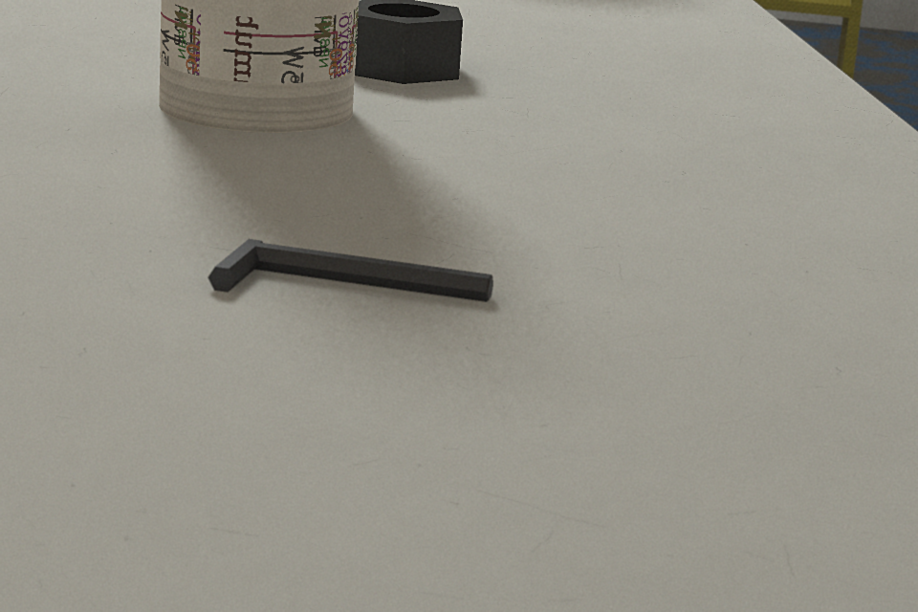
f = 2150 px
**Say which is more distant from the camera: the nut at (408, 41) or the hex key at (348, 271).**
The nut.

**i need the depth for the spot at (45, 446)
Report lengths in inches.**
15.9 inches.

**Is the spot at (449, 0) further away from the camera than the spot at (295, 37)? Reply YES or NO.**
YES.

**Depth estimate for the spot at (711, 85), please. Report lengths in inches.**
29.2 inches.

